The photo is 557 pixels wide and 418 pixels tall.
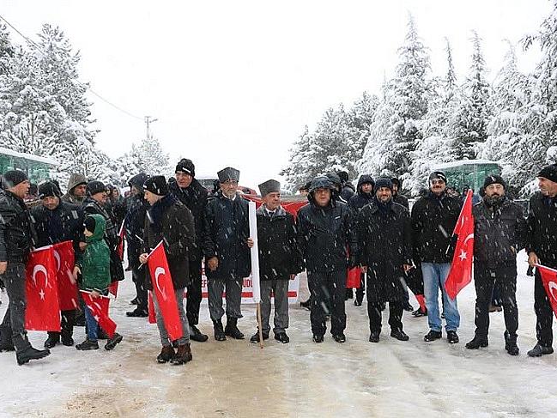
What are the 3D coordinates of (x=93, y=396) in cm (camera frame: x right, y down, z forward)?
(-164, 166, 538)

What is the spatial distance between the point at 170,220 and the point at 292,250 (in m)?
1.90

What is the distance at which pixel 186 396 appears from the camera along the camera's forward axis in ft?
17.5

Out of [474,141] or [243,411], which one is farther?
[474,141]

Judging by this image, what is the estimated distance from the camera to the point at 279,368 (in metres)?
6.25

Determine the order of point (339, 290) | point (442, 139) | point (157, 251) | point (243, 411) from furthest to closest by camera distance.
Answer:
point (442, 139), point (339, 290), point (157, 251), point (243, 411)

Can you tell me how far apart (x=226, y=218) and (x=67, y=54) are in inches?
1672

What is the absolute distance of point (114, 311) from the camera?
31.1 feet

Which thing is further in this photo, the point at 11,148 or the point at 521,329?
the point at 11,148

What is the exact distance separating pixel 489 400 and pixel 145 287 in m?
3.63

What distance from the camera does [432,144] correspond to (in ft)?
119

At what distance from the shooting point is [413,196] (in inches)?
1475

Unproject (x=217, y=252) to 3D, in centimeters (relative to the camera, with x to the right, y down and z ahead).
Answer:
(-78, 56, 766)

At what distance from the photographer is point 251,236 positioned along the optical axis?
7422mm

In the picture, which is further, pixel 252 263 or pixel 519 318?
pixel 519 318

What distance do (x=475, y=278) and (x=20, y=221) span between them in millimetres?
5134

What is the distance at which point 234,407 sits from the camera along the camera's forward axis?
16.6 ft

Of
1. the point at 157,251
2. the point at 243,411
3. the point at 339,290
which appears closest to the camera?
the point at 243,411

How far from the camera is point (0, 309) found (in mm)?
9492

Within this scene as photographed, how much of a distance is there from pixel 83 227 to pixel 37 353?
1.46 meters

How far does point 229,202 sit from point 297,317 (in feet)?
8.24

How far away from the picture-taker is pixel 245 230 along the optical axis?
25.2 feet

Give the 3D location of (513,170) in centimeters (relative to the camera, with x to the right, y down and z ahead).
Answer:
(1117, -183, 2795)
